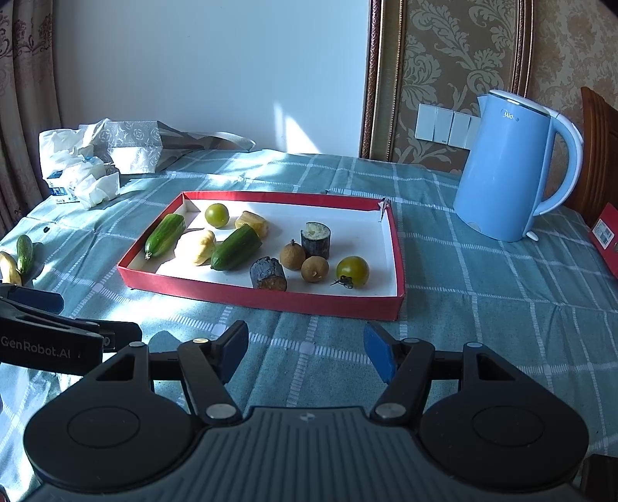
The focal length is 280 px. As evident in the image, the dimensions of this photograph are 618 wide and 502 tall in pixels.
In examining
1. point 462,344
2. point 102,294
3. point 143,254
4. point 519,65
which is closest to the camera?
point 462,344

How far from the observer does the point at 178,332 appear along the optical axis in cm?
26.4

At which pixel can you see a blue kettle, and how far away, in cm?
(510, 170), 34.7 cm

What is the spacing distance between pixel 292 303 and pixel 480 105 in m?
0.440

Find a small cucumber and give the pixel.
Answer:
[24, 249]

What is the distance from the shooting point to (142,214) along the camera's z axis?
43.5 cm

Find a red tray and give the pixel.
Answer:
[263, 299]

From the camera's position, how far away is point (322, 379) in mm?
233

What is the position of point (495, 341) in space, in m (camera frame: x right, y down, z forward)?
(0.204, 0.092, 0.253)

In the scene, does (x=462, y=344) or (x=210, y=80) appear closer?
(x=462, y=344)

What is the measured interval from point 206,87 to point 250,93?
14.5 cm

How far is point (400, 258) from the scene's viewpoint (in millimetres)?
301

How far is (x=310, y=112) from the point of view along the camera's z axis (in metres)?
0.720

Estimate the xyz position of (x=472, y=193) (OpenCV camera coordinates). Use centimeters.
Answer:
(27.5, -10.5, 41.3)

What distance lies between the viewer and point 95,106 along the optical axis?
30.84 inches

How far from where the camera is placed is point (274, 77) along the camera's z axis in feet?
2.203

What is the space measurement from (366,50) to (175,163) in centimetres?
51.0

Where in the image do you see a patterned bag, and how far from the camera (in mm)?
(134, 143), 532 mm

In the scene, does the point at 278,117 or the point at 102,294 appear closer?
the point at 102,294

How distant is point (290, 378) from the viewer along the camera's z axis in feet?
0.760

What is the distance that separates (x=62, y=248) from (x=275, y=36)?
0.691 meters
